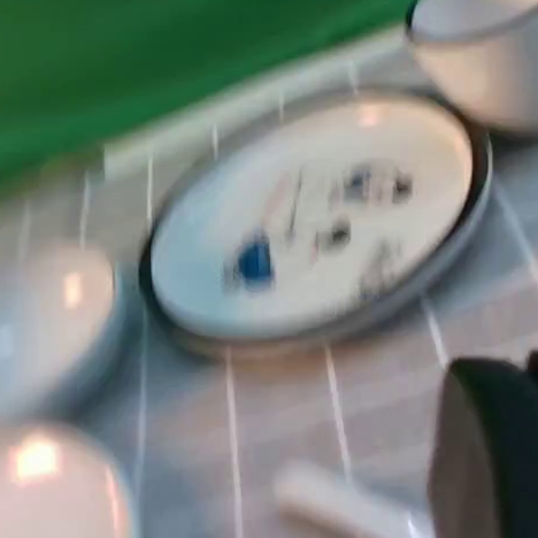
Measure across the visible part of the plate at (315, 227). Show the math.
Actual span ≈ 18.3 cm
Edges: (153, 306), (487, 139)
Span in pixels = √((487 - 153)² + (306 - 139)²) = 373 px
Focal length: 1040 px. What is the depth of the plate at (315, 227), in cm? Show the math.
Distance from the camera = focal length × actual span / span in pixels = 1040 × 18.3 / 373 = 51.0 cm
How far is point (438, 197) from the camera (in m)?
0.509
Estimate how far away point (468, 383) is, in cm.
10.2
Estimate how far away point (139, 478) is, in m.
0.475
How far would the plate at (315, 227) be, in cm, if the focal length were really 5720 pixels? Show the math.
Distance from the camera = focal length × actual span / span in pixels = 5720 × 18.3 / 373 = 280.6 cm
